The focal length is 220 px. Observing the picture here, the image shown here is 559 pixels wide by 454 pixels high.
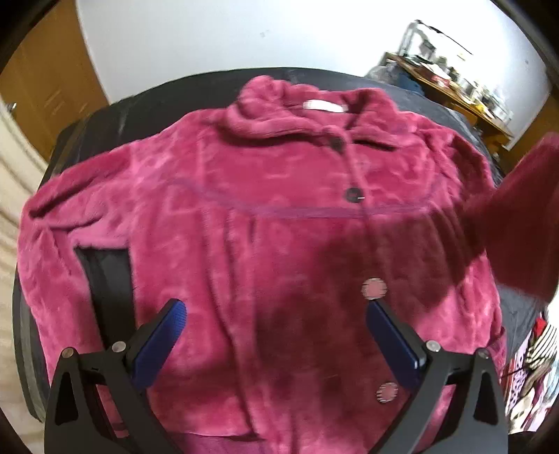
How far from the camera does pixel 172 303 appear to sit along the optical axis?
0.322 ft

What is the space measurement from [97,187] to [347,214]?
0.280m

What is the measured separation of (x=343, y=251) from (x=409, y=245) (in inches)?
3.13

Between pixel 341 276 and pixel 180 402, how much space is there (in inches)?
7.01

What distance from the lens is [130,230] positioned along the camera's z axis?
0.178 m

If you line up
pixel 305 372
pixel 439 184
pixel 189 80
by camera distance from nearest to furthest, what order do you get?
pixel 305 372, pixel 439 184, pixel 189 80

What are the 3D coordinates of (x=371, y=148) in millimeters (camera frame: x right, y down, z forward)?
(119, -111, 237)

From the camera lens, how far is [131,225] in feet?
0.591

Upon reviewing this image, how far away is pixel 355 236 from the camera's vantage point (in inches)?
7.61

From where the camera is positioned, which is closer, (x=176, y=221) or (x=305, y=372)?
(x=305, y=372)

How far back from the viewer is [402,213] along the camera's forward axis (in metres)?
0.211

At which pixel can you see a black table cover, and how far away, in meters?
(115, 115), 0.312 meters

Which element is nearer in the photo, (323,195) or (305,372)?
(305,372)

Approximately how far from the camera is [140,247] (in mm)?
173

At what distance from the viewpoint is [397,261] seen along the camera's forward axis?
187 mm

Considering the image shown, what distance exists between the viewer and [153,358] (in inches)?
2.77

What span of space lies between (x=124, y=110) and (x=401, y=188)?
1.743 ft

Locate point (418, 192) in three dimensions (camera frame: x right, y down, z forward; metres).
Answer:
(0.178, -0.055, 0.225)

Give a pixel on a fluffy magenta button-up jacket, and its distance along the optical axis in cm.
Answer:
(265, 224), 19.5 cm
